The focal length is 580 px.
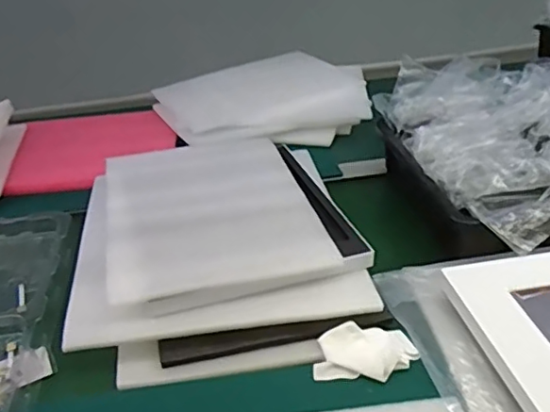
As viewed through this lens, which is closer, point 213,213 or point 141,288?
point 141,288

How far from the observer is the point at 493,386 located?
532 millimetres

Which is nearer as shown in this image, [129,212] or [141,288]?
[141,288]

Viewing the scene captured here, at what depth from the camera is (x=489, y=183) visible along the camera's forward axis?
0.710 meters

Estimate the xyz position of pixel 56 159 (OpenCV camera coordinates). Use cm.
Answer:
(-37.6, -7.9, 97.2)

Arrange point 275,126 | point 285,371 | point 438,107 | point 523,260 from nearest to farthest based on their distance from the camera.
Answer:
point 285,371 < point 523,260 < point 438,107 < point 275,126

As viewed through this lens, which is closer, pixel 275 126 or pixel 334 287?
pixel 334 287

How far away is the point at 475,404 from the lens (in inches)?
20.43

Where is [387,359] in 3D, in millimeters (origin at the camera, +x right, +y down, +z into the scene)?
(106, 148, 563)

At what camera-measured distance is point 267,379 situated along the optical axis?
56.6 centimetres

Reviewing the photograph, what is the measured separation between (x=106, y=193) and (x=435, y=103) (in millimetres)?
463

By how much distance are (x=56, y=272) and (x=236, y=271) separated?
247 millimetres

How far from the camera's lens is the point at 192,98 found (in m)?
1.088

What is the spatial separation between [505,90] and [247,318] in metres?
0.532

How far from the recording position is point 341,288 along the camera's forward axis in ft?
2.003

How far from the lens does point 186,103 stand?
1.071m

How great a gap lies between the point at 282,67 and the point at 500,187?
0.591 meters

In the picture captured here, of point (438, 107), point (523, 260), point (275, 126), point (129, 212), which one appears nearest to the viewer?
point (523, 260)

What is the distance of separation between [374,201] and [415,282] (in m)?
0.250

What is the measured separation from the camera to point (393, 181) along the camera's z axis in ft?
2.903

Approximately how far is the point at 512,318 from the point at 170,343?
331 millimetres

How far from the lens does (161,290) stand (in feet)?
1.922

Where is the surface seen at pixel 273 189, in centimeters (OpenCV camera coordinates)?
(-0.4, -2.0, 75.1)
